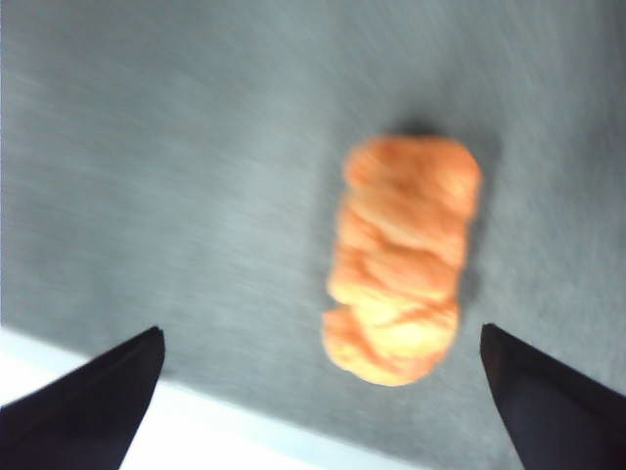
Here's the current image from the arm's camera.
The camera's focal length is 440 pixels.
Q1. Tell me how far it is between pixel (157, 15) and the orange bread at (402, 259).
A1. 19.7 centimetres.

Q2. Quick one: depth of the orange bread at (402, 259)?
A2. 18.3 centimetres.

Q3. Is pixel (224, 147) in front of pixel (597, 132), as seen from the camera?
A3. No.

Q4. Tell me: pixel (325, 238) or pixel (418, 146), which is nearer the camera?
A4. Pixel (418, 146).

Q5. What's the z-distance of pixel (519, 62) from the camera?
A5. 20.5 centimetres.

